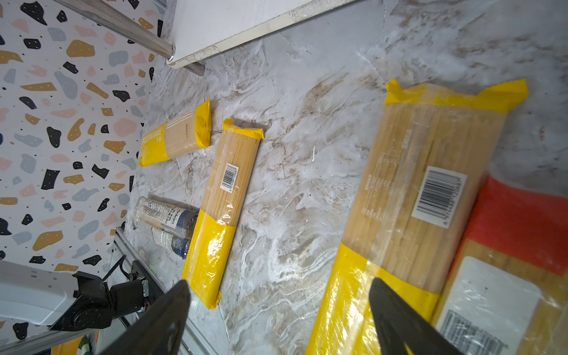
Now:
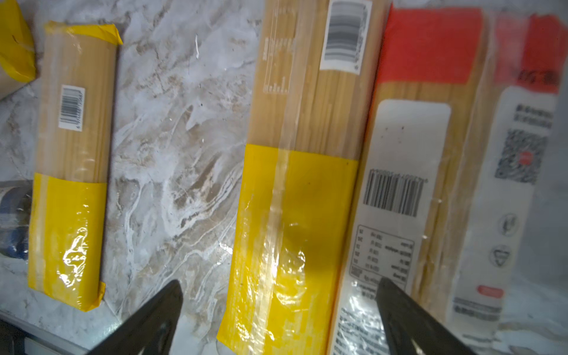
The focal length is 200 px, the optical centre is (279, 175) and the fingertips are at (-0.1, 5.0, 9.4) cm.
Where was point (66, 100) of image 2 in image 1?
[227, 172]
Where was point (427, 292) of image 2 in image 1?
out of view
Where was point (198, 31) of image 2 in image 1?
[316, 143]
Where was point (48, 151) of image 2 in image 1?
[211, 199]
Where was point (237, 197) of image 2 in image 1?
[326, 274]
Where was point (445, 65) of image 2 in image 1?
[537, 251]
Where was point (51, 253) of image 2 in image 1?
[199, 263]
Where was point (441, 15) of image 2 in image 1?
[539, 203]
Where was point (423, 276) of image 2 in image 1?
out of view
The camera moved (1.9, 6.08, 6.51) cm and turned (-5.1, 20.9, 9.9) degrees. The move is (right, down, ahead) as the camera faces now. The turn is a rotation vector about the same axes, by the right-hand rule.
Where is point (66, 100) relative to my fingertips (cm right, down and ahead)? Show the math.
In image 1: (227, 172)
Lens distortion: small
With the camera's turn undone = (227, 172) rotated by (5.1, -20.9, -9.9) degrees = (135, 170)
Shift in y = 170 - 100 = 70 px
Pixels from centre = 170 - 175 = -5 px
Depth = (focal length · move down - pixels from centre · move ahead) / shift = (200 · 6.08 - (-5) · 6.51) / 70 = (1216 - (-32.55)) / 70 = 1248.55 / 70 = 17.8 cm
Right of the camera ≈ -19.0 cm
Down from the camera ≈ -6.3 cm
From the fingertips = (right, down, depth) - fingertips = (-19.0, -6.3, 17.8) - (-0.1, 5.0, 9.4) = (-18.9, -11.3, 8.4) cm
Between the fingers? no
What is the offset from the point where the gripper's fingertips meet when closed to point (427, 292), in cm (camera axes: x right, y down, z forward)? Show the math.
In image 1: out of view, so can't triangulate
Estimated depth ≈ 10.6 cm
Right of the camera ≈ 7.9 cm
Down from the camera ≈ 5.8 cm
From the fingertips = (right, down, depth) - fingertips = (7.9, 5.8, 10.6) - (-0.1, 5.0, 9.4) = (8.0, 0.8, 1.2) cm
Between the fingers? no
